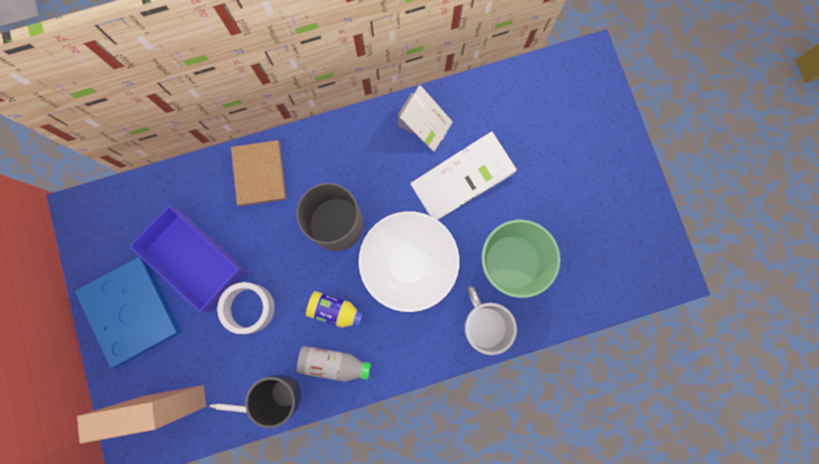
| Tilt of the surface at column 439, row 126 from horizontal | 49 degrees |
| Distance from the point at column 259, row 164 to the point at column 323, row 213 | 160 millimetres |
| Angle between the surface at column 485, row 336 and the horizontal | 0 degrees |
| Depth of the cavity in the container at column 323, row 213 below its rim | 122 millimetres |
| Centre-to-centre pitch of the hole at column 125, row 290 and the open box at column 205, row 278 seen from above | 135 millimetres |
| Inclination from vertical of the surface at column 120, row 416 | 90 degrees |
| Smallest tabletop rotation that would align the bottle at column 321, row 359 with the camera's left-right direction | 10 degrees |
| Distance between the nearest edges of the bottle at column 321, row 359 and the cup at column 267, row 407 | 12 millimetres |
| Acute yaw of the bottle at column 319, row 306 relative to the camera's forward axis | 73 degrees |
